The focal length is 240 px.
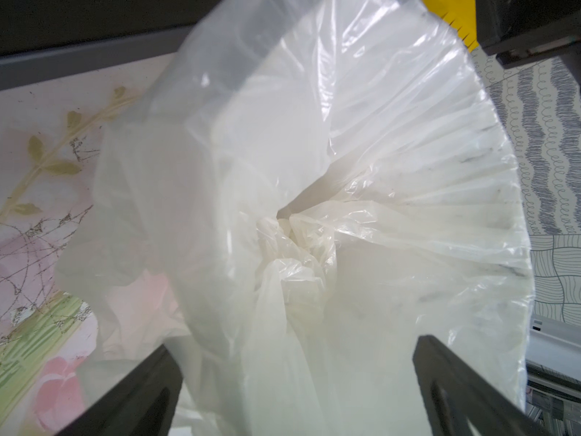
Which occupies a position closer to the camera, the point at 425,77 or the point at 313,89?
the point at 313,89

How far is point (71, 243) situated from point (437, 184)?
35.3 centimetres

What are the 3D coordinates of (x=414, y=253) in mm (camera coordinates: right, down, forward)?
(101, 27, 193)

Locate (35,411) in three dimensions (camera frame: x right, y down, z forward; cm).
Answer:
(-24.7, 17.6, 25.1)

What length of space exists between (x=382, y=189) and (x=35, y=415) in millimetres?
384

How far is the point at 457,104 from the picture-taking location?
0.435 ft

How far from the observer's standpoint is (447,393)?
0.077 meters

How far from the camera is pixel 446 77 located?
0.407 feet

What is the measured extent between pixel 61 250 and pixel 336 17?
33.4 cm

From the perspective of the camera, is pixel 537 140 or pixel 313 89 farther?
pixel 537 140

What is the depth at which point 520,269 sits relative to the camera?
15.5 centimetres

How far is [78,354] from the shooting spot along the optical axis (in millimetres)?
270

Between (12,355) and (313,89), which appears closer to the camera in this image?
(313,89)

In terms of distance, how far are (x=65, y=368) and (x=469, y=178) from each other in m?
0.403

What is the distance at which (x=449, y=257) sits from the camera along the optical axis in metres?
0.177

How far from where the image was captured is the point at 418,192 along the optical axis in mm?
180

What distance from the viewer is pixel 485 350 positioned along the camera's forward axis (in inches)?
6.29

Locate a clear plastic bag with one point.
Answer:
(371, 189)
